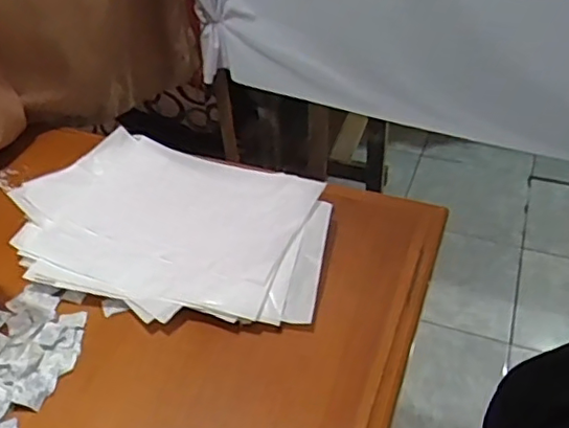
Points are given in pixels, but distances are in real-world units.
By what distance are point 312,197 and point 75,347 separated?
1.291 feet

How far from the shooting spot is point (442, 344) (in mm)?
1733

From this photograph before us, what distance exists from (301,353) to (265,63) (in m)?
0.731

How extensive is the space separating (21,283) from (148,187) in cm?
24.9

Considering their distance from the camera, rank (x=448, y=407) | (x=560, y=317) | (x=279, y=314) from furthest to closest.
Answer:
(x=560, y=317)
(x=448, y=407)
(x=279, y=314)

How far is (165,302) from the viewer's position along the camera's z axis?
0.802 meters

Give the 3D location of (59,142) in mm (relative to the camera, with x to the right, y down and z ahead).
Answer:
(-414, -131, 1138)

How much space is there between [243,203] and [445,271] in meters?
1.146

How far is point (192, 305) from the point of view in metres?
0.802

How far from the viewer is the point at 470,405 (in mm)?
1605

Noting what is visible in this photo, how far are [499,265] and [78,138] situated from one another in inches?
55.99

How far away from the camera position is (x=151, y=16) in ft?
4.398

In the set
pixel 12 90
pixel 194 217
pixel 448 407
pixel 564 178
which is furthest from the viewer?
pixel 564 178

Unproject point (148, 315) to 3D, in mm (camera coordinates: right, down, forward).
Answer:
(-176, 131, 801)

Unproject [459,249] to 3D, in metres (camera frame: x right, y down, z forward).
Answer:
(0.572, 0.116, 2.031)

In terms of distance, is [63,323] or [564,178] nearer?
[63,323]

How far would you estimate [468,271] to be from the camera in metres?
1.970

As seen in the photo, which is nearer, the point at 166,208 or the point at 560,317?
the point at 166,208

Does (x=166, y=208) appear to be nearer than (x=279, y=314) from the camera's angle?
No

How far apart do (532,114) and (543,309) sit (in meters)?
0.763

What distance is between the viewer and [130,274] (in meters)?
0.833

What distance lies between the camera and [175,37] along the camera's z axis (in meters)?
1.414

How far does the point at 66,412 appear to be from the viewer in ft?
2.345
